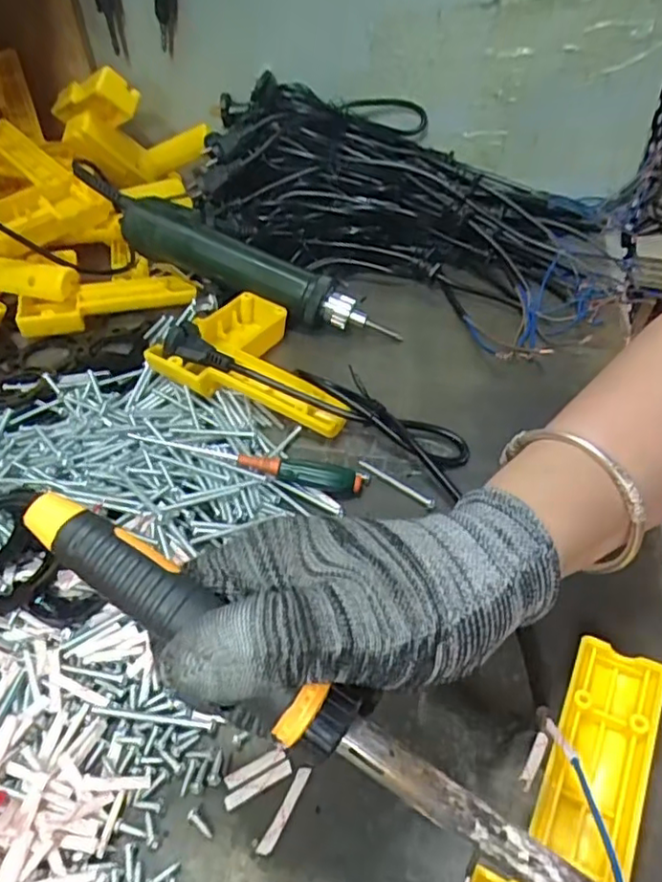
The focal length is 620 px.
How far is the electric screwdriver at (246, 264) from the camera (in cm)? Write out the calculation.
Edge pixels: (90, 187), (395, 332)
True span across the line of sight ≈ 28.0 cm
Apparent span = sqrt((395 - 90)^2 + (332 - 187)^2) = 338 px
Depth = focal length * true span / apparent span = 620 * 28.0 / 338 = 51.4 cm
